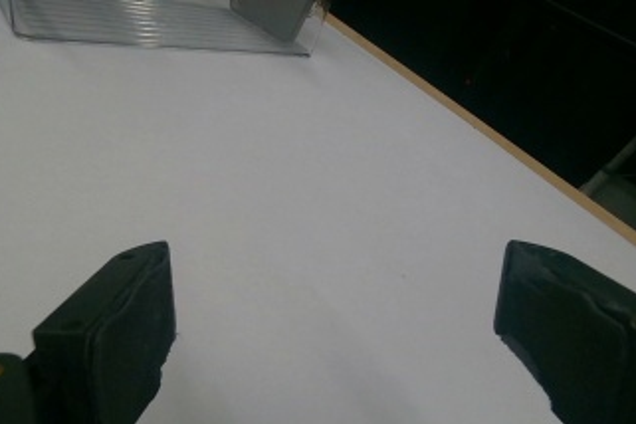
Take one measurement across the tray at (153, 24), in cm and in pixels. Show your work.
Physical size ~ 25.1 cm
Edges: (12, 28), (318, 28)
Size in the image = 318 - 12 = 306 px
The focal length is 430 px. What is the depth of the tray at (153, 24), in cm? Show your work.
Distance = focal length * physical size / size in the image = 430 * 25.1 / 306 = 35.3 cm
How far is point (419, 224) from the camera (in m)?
0.269
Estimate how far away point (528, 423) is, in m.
0.185
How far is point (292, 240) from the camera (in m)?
0.219
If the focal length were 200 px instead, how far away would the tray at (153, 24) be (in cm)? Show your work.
Distance = focal length * physical size / size in the image = 200 * 25.1 / 306 = 16.4 cm
